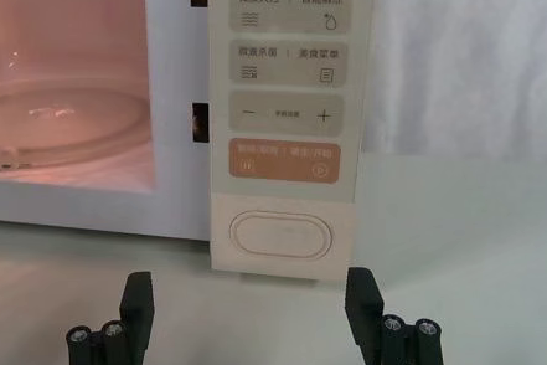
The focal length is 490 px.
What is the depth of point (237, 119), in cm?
25.8
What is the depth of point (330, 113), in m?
0.249
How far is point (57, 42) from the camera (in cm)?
58.8
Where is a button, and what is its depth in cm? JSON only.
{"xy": [258, 231], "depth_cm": 27.8}
